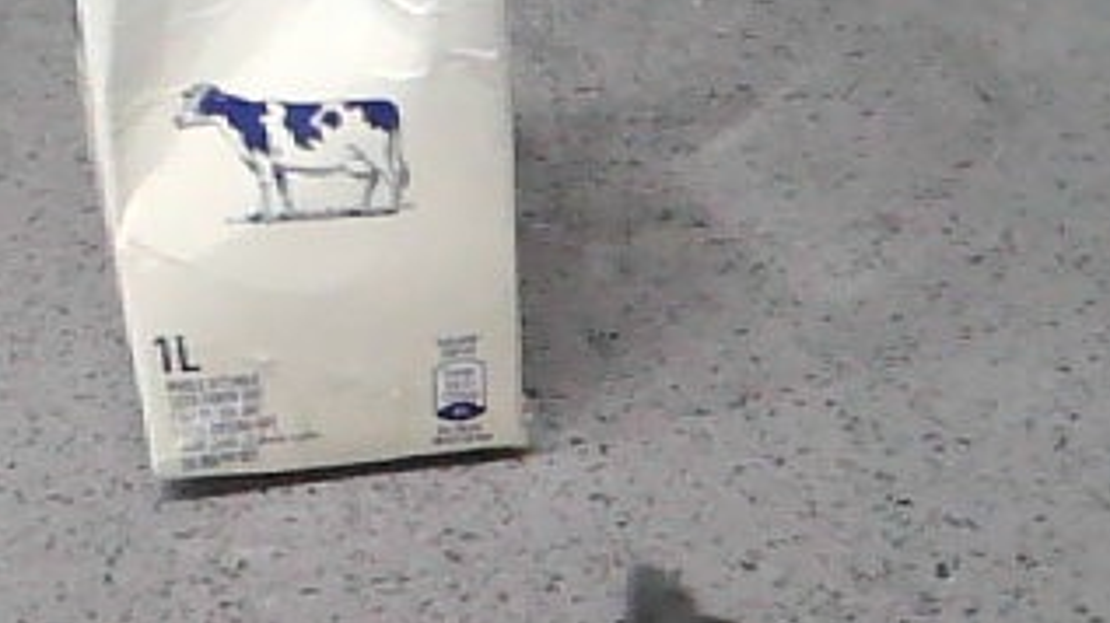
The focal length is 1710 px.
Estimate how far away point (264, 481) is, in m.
0.341
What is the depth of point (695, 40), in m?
0.472
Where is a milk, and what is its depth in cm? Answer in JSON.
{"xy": [285, 33], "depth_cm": 28.2}
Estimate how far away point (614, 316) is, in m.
0.373
